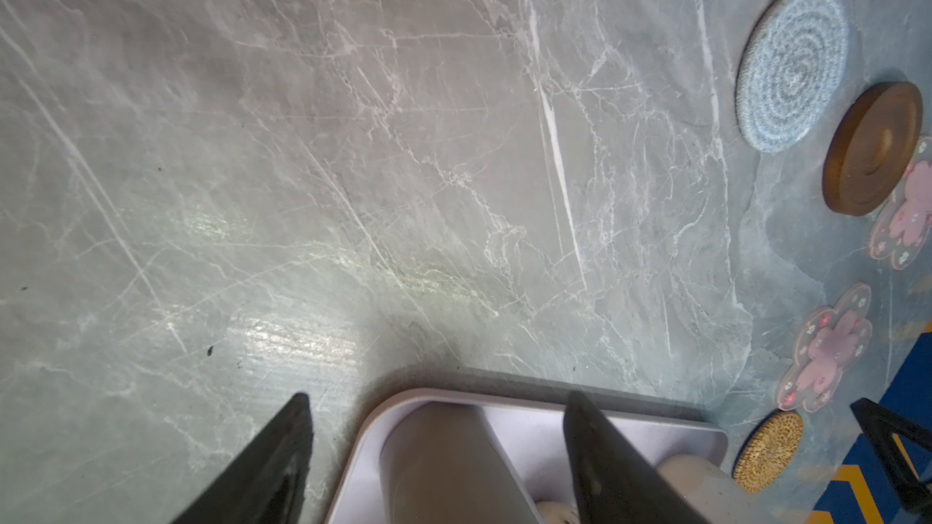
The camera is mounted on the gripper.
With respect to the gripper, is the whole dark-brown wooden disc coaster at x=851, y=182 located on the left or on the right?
right
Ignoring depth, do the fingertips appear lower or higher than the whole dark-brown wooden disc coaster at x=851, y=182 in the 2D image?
lower
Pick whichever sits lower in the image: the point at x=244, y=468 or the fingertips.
the point at x=244, y=468
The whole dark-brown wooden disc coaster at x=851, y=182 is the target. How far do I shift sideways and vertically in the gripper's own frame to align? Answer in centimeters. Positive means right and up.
[35.5, -2.4]
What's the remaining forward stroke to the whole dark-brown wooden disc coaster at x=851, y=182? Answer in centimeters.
21.8
